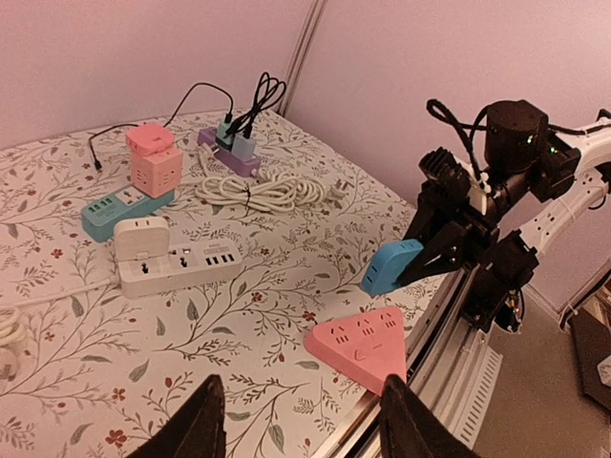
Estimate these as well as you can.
Tell me the distance between the surface at <466, 176> and the surface at <30, 199>. (Unit: millimeters)
=> Around 579 mm.
How far is the surface at <251, 25> from me, looking through this camera, in millimeters?
=> The depth is 717 mm.
Looking at this photo, is the surface at <245, 416> or the surface at <30, 199> farther from where the picture was taken?
=> That's the surface at <30, 199>.
Between the surface at <262, 283> and the surface at <528, 92>, what's the distance, in millimeters?
=> I'd say 693 mm.
camera to the surface at <466, 176> distance pls
(Unit: millimeters)
=> The depth is 250 mm.
I need the actual distance from the surface at <375, 217> to the surface at <245, 416>, not the on-screen one. (Unit: millimeters)
=> Roughly 487 mm.
